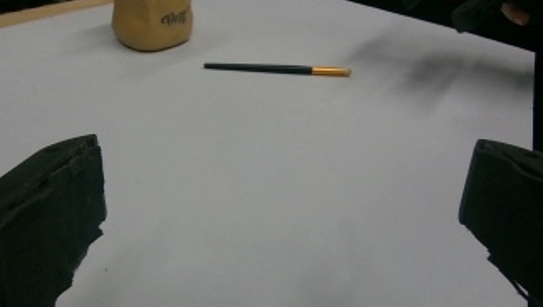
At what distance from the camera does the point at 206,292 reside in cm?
17.4

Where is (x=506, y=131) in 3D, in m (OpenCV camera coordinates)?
(0.211, -0.020, 0.339)

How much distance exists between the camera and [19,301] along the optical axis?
2.29 inches

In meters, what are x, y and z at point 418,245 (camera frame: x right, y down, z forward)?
(0.084, 0.053, 0.218)

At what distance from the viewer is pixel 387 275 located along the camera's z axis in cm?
19.8

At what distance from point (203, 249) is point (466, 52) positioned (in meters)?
0.460

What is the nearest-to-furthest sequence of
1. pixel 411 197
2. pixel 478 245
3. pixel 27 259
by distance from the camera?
pixel 27 259, pixel 478 245, pixel 411 197

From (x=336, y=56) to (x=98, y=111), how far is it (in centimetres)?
27.1

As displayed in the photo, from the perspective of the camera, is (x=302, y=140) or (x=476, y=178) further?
(x=302, y=140)

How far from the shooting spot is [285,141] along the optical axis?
0.279m

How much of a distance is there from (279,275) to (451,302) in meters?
0.088

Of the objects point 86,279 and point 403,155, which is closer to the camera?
point 86,279

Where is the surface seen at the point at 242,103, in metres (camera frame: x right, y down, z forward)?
(-0.026, -0.044, 0.314)

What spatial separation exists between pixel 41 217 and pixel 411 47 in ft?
1.616

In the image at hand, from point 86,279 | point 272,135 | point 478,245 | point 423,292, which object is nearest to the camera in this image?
point 86,279

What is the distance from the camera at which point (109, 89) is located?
30.1cm

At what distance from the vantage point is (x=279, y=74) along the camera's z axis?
0.367m

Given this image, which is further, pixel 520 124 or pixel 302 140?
pixel 520 124

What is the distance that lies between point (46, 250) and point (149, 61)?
0.319 metres

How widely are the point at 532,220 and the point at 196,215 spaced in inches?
6.57

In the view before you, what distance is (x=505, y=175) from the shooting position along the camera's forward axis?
3.05 inches

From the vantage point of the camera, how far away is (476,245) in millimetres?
224

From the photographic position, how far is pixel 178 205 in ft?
0.699
